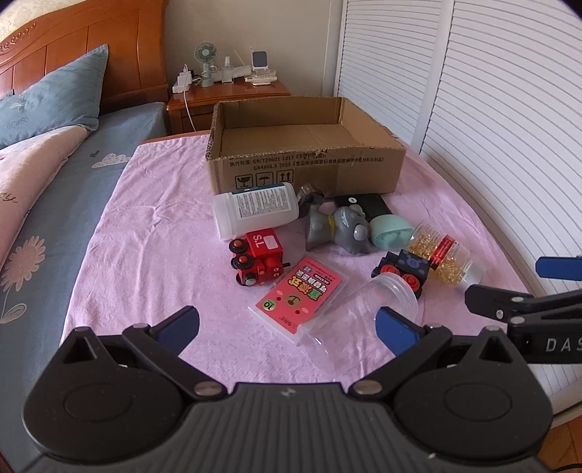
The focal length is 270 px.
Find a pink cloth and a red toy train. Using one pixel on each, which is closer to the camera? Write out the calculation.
Pink cloth: at (153, 233), depth ≈ 30.7 cm
Red toy train: at (256, 257), depth ≈ 25.2 cm
Depths: 25.2 < 30.7
Closer to the camera: red toy train
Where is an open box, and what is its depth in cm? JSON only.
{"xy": [306, 171], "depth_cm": 31.3}
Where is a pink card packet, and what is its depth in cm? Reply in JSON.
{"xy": [300, 293], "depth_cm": 24.5}
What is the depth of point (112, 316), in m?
0.226
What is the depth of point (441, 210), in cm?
35.6
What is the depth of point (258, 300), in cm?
25.1
